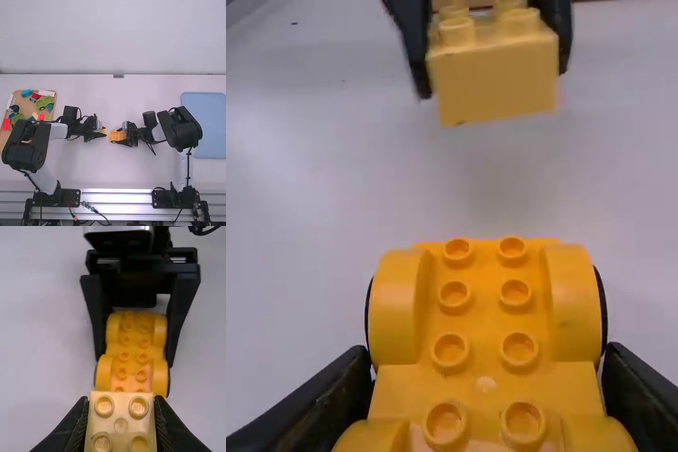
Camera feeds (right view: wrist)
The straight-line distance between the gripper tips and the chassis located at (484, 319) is 13 mm.
